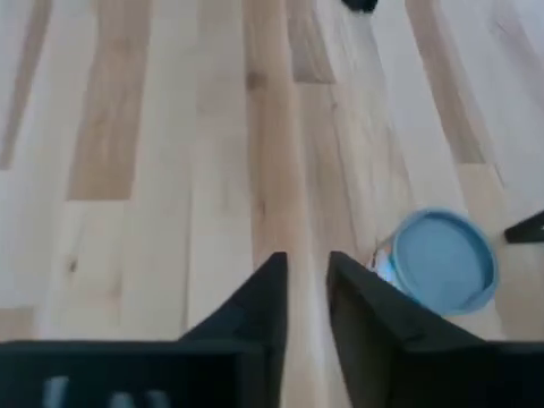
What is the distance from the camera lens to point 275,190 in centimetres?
28.1

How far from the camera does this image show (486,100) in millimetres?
343

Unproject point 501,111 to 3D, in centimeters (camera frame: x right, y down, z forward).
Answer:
(21.3, -8.6, 33.9)

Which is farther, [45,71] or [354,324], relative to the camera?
[45,71]

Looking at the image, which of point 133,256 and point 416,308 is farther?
point 133,256

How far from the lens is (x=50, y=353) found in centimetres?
3.5

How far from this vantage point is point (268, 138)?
301 mm

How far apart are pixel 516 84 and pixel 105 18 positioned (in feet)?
1.299

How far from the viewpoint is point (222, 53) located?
0.335m

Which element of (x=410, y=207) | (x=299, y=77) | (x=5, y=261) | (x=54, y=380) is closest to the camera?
(x=54, y=380)

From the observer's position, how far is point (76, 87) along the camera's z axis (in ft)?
0.992

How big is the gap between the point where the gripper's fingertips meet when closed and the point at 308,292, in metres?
0.146

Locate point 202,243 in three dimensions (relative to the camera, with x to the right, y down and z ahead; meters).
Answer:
(-0.048, 0.027, 0.257)

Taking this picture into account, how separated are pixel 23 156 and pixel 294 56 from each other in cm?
24.0

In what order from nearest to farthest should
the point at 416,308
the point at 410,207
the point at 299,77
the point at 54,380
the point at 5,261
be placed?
the point at 54,380, the point at 416,308, the point at 5,261, the point at 410,207, the point at 299,77

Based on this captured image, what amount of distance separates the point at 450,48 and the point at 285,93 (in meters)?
0.185

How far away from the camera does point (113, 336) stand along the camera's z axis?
22.5cm

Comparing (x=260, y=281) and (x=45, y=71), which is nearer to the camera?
(x=260, y=281)

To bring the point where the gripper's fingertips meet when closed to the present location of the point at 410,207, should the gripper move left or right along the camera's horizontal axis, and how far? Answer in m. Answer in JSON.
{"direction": "right", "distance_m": 0.097}

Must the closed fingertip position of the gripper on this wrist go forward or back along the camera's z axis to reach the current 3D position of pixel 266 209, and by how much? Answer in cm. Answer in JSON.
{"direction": "forward", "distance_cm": 16.5}

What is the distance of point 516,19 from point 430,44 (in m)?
0.120

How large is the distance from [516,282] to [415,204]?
0.297ft

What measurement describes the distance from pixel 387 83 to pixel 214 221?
20.7 cm

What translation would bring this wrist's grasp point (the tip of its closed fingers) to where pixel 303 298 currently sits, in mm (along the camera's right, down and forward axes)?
(10, 44, 138)

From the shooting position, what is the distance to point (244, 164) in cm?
28.8

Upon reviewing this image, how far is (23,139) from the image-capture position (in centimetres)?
27.7

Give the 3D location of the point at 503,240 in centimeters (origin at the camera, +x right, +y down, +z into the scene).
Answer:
(17.9, 2.8, 28.1)
